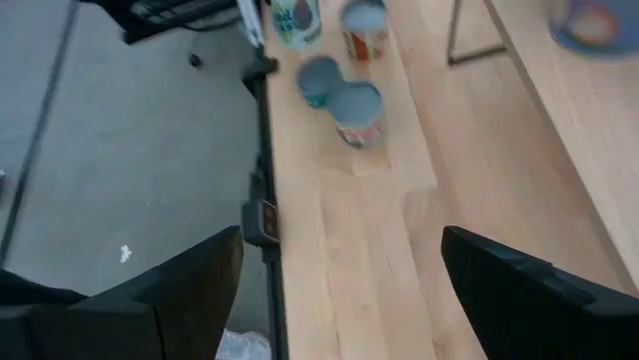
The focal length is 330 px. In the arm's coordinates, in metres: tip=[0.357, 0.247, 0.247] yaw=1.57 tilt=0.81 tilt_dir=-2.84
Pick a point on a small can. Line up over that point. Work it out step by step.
Small can: at (364, 28)
Spot straight below the gripper: (401, 293)
Gap right in the image: about -0.010 m
Gap up in the image: about 0.316 m
Image right, in the arm's axes = (cos(yaw), sin(yaw)) = (cos(1.57), sin(1.57)) = (0.001, 1.000)
Image up, in the arm's axes = (-sin(yaw), cos(yaw)) = (-1.000, 0.001)
Move = gap right * image right + gap up * image up = -0.010 * (0.001, 1.000) + 0.316 * (-1.000, 0.001) = (-0.316, -0.010) m
Target = tip + move = (0.357, 0.247) + (-0.316, -0.010) = (0.041, 0.237) m
Length of the move = sqrt((-0.316)^2 + (-0.010)^2) = 0.316 m
Already lined up (within 0.02 m)? 0.316 >= 0.02, so no
